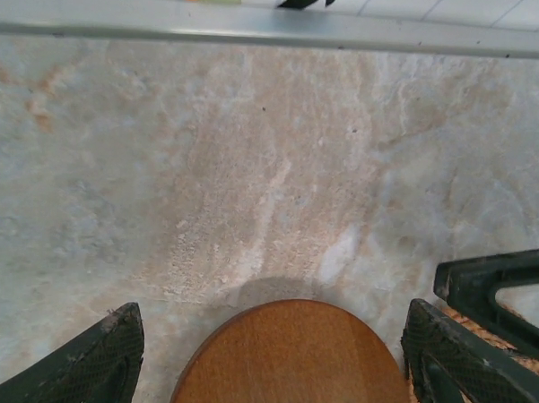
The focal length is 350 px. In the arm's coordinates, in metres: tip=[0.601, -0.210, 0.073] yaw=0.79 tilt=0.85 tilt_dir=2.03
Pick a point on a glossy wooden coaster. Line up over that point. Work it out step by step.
Glossy wooden coaster: at (297, 355)
Going straight down, the gripper lands at: (222, 317)
Gap right in the image ≈ 0.031 m
Gap up in the image ≈ -0.016 m
Image right, in the arm's axes = (cos(yaw), sin(yaw)) = (cos(0.79), sin(0.79)) = (0.704, 0.710)
Image up, in the arm's axes = (-sin(yaw), cos(yaw)) = (-0.710, 0.704)
Move = gap right * image right + gap up * image up = 0.031 * (0.704, 0.710) + (-0.016) * (-0.710, 0.704) = (0.033, 0.011) m
Goal = tip + move = (0.601, -0.210) + (0.033, 0.011) = (0.634, -0.199) m
Distance to move = sqrt(0.033^2 + 0.011^2) = 0.035 m
Lined up to begin with (within 0.02 m)? 0.035 >= 0.02, so no
